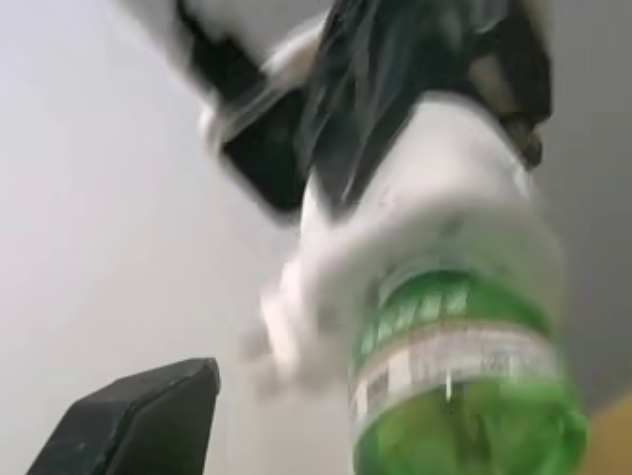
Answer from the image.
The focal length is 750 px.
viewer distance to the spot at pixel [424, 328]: 114 mm.
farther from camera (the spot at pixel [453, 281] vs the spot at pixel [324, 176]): The spot at pixel [324, 176].
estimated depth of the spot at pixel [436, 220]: 124 mm.
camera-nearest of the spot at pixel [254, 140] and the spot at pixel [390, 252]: The spot at pixel [390, 252].
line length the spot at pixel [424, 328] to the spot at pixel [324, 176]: 45 mm.
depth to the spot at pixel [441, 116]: 145 mm.
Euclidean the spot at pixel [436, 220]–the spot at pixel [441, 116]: 29 mm.
